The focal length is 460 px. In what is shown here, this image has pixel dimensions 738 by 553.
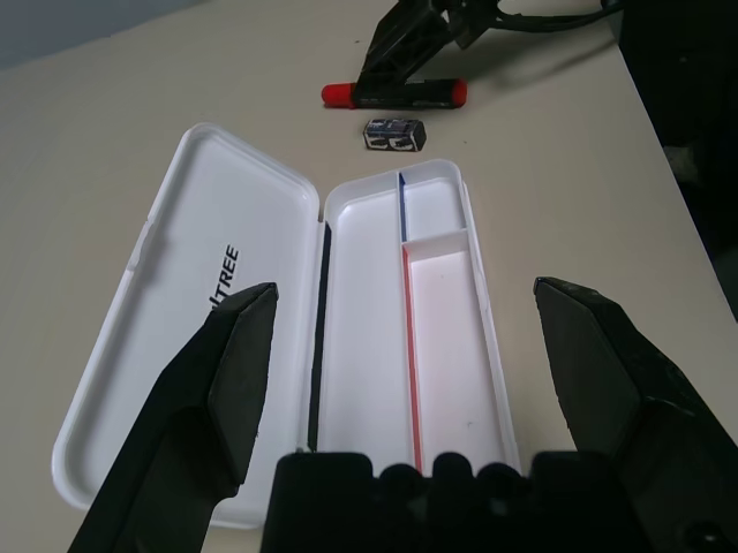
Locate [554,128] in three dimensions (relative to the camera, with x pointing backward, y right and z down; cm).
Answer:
(-28.9, 11.7, -9.6)

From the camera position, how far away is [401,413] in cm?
20.2

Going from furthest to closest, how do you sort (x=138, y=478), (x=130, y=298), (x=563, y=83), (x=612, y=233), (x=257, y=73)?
1. (x=257, y=73)
2. (x=563, y=83)
3. (x=612, y=233)
4. (x=130, y=298)
5. (x=138, y=478)

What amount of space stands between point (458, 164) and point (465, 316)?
0.119 m

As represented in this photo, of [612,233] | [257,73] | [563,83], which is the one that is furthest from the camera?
[257,73]

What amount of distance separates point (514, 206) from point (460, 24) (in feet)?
0.475

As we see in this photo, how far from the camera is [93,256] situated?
0.356 metres

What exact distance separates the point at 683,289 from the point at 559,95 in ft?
0.553

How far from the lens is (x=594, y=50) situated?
12.81 inches

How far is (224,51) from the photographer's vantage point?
1.778 feet

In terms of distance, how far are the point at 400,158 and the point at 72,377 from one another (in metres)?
0.255

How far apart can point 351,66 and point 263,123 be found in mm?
99

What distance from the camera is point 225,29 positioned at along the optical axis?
59.0cm

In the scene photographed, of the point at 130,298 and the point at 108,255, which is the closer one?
the point at 130,298

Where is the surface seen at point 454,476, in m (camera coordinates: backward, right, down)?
(-0.061, 0.011, 0.027)

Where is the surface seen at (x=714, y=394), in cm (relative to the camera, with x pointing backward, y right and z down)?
(-17.2, 13.1, 4.4)

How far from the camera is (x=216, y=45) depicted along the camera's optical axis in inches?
22.21

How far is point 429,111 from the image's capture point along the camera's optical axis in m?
0.342

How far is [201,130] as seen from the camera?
0.249 m

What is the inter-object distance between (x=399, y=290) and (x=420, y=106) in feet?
0.570

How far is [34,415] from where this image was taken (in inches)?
10.67

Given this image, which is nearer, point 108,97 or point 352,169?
point 352,169

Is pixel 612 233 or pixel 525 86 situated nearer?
pixel 612 233
